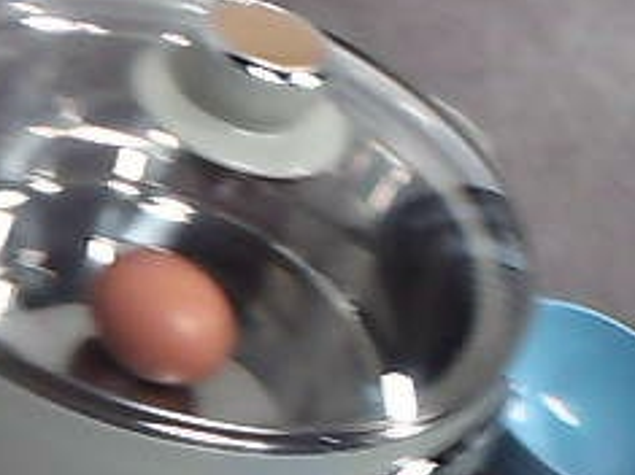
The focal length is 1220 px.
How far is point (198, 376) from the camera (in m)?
0.437
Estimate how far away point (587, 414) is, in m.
0.586
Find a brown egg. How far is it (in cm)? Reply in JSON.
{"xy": [166, 322], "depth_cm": 42.6}
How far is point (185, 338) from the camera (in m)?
0.428
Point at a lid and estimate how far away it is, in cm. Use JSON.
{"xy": [28, 120], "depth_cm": 44.7}
